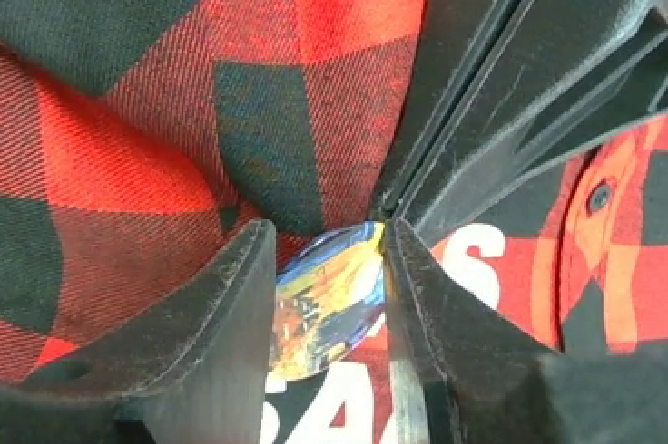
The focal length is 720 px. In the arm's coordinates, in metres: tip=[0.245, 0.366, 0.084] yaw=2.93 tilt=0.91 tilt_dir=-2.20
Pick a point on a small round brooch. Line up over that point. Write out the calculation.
Small round brooch: at (327, 298)
Spot straight below the gripper: (302, 227)
Gap right in the picture ≈ 0.002 m
Gap up in the picture ≈ -0.014 m
Picture right, in the arm's axes = (cos(yaw), sin(yaw)) = (cos(2.93), sin(2.93)) = (-0.978, 0.210)
Picture up, in the arm's axes = (-sin(yaw), cos(yaw)) = (-0.210, -0.978)
Move = gap right × picture right + gap up × picture up = 0.002 × (-0.978, 0.210) + (-0.014) × (-0.210, -0.978) = (0.001, 0.014) m
Goal = tip + move = (0.245, 0.366) + (0.001, 0.014) = (0.246, 0.380) m
Length of the move = √(0.001² + 0.014²) = 0.014 m
Lined up before moving (within 0.02 m)? 0.014 < 0.02, so yes
